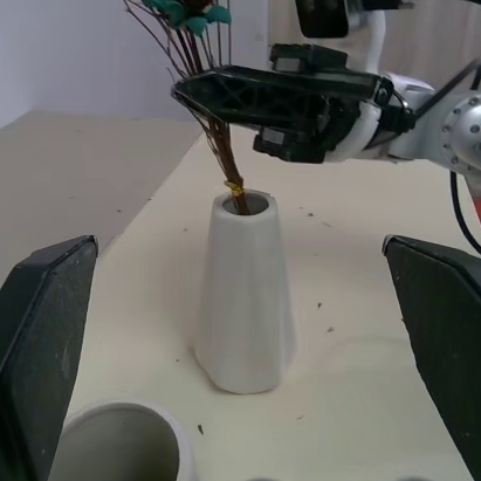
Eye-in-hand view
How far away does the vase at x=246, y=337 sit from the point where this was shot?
approximately 310 mm

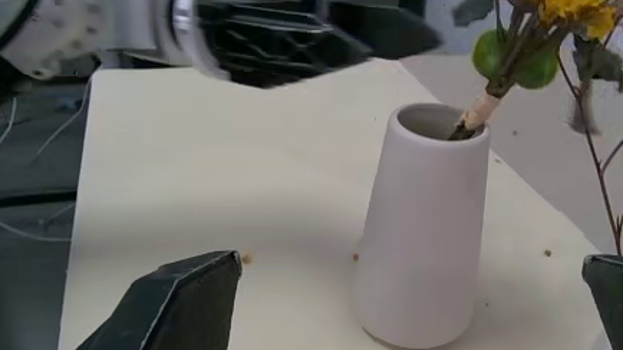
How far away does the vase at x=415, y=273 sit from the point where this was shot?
approximately 322 mm

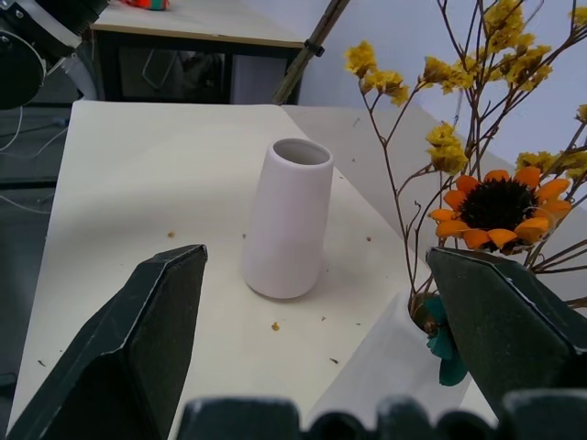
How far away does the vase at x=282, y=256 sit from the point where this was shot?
approximately 316 mm

